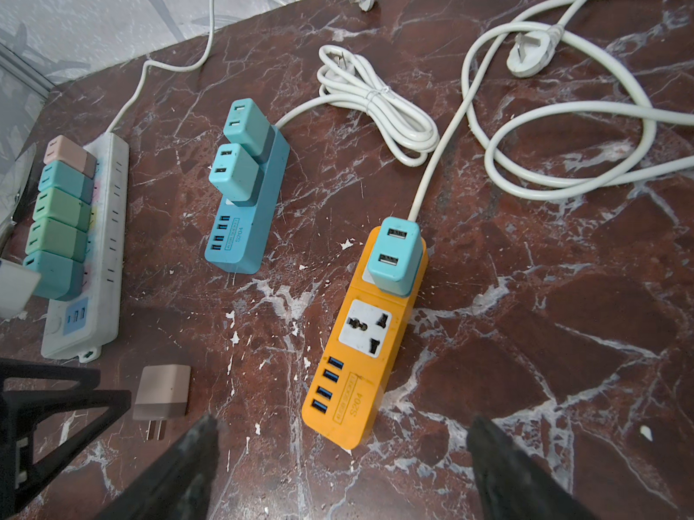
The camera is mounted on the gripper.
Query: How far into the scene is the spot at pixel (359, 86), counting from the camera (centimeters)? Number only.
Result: 32.1
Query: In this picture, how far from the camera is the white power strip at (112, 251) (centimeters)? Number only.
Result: 36.6
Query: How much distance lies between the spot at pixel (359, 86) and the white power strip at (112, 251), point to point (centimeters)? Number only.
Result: 35.8
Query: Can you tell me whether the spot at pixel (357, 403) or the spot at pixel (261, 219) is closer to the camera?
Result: spot at pixel (357, 403)
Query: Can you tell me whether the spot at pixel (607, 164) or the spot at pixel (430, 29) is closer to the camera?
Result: spot at pixel (607, 164)
